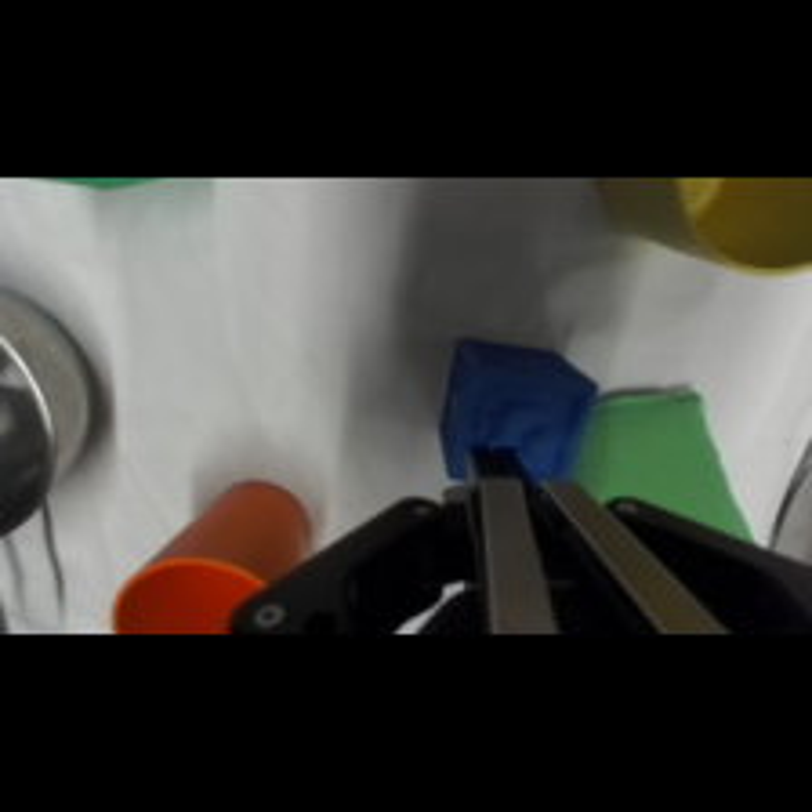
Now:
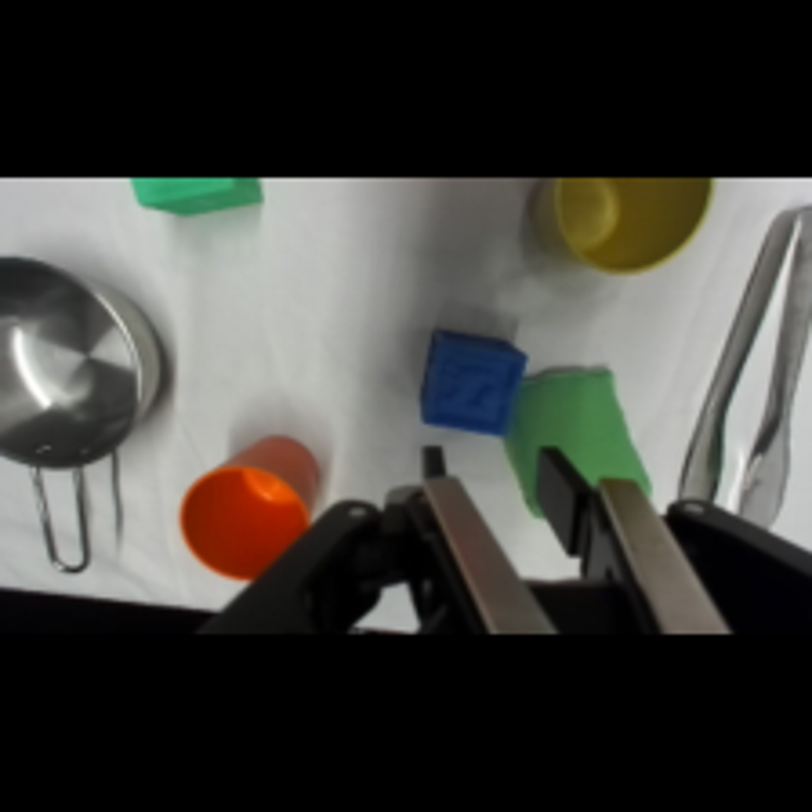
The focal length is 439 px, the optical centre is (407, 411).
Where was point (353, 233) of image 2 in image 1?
[344, 209]
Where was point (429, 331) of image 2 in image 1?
[450, 342]
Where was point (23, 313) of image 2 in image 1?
out of view
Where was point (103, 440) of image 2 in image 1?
[18, 495]
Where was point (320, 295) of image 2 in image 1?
[302, 296]
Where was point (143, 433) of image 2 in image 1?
[78, 480]
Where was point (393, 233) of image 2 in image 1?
[401, 208]
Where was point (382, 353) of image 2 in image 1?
[388, 373]
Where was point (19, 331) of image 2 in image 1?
out of view
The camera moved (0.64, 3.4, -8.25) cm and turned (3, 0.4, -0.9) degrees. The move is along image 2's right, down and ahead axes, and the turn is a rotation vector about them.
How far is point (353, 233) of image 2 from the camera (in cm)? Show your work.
Match in image 1: (344, 209)
Lens distortion: small
Without the rotation = (344, 209) rotated by (-3, -0.4, 0.9) degrees = (345, 235)
Disparity in x = 345 − 353 = -8 px, too small to triangulate
Depth ≈ 29.9 cm
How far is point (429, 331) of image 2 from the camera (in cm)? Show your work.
Match in image 1: (450, 342)
Lens distortion: small
Without the rotation = (450, 342) rotated by (-3, -0.4, 0.9) degrees = (448, 366)
Disparity in y = 366 − 331 = 35 px
Pixels from centre = 366 − 411 = -45 px
Depth = (focal length × move down − pixels from centre × move ahead) ÷ disparity = (439 × 3.4 − (-45) × (-8.25)) ÷ 35 = (1492.6 − 371.25) ÷ 35 = 1121.35 ÷ 35 = 32.0 cm
